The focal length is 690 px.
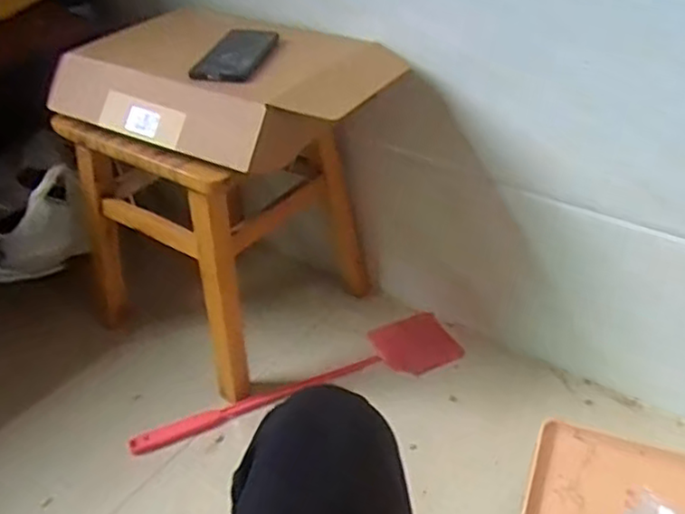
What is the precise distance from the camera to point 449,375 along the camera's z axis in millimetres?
1098

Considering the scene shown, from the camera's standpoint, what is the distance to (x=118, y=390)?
3.564 ft

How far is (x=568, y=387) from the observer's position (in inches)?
41.50

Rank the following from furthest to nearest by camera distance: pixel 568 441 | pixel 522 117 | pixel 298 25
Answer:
pixel 298 25 > pixel 522 117 > pixel 568 441

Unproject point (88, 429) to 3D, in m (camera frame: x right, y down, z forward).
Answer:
(-0.378, 0.256, 1.026)

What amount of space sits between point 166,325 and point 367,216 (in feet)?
1.308

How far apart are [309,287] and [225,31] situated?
0.471 metres

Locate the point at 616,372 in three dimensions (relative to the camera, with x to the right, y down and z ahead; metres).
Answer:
(0.411, 0.173, 1.035)

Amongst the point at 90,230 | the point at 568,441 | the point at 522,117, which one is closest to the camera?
the point at 568,441

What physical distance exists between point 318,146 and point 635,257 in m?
0.473

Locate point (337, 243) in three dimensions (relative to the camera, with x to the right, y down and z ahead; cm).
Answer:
(-0.8, -2.3, 120.4)

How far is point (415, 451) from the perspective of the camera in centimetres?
97.9

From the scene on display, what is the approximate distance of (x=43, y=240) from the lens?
3.723 ft

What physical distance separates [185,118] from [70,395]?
19.73 inches

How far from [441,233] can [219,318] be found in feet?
1.554

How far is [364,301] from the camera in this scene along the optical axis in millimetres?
1229

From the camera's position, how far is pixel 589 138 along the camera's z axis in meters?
0.886

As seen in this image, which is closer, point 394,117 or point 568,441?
point 568,441

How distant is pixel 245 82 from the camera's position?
878 millimetres

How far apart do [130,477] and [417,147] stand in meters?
0.692

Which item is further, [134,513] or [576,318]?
[576,318]

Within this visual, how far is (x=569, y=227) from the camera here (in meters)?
0.962

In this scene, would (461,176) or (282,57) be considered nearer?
(282,57)
